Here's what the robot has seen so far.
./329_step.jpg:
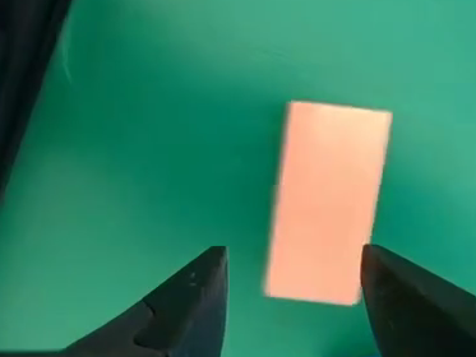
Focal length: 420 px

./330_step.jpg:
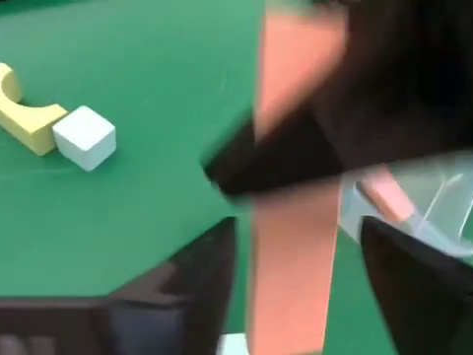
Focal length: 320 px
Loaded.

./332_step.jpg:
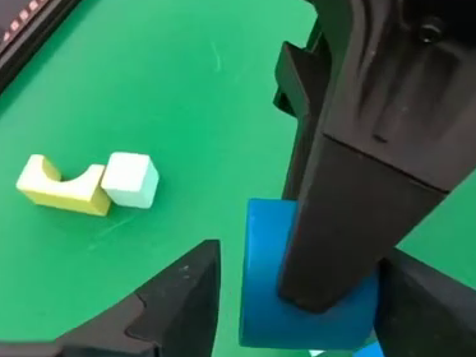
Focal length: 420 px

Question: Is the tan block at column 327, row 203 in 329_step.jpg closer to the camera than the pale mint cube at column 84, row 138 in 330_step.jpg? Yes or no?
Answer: Yes.

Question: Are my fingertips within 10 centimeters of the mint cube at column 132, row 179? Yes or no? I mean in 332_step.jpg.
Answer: No.

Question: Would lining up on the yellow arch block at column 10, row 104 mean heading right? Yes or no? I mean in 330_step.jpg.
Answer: No.

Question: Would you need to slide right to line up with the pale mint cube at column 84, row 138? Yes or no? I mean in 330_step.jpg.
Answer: No.

